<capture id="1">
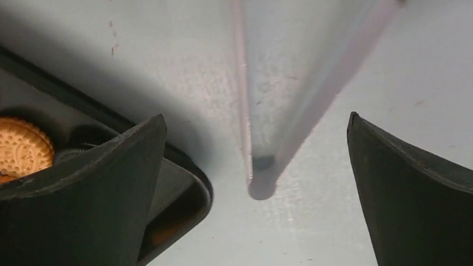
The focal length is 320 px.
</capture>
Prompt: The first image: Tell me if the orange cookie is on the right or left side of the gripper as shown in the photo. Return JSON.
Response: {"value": "left"}

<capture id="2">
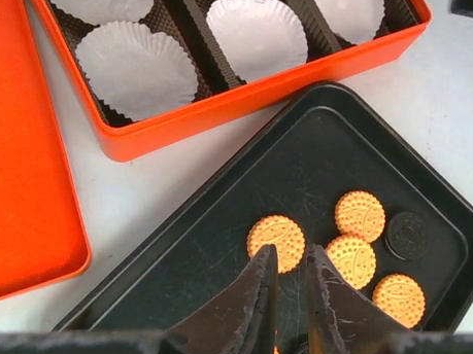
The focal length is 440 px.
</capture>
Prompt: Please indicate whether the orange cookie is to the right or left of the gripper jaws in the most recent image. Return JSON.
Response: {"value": "right"}

